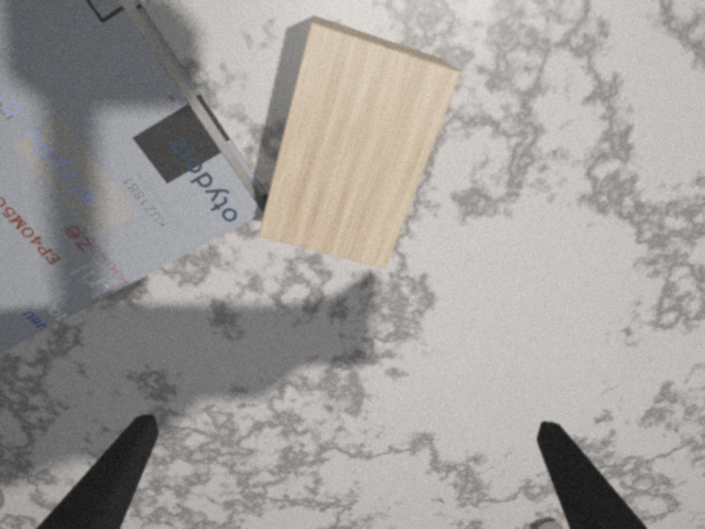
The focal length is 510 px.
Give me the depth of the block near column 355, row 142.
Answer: 17.8 cm
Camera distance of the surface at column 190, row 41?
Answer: 19.4 cm
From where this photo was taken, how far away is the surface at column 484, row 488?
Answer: 32.4 cm
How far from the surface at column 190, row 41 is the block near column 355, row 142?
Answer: 7.7 cm
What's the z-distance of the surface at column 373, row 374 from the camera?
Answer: 27.6 cm
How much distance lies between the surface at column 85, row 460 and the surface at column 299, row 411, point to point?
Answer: 13.1 cm
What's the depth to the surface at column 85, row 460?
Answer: 29.9 cm
